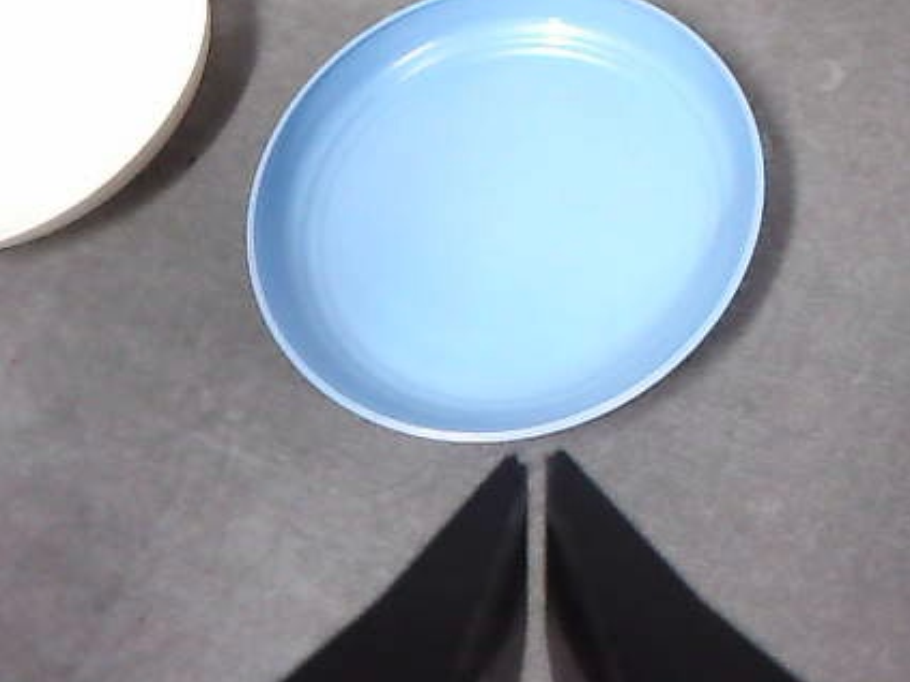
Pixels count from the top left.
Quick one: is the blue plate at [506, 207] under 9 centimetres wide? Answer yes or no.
No.
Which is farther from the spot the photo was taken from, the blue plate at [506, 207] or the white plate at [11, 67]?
The white plate.
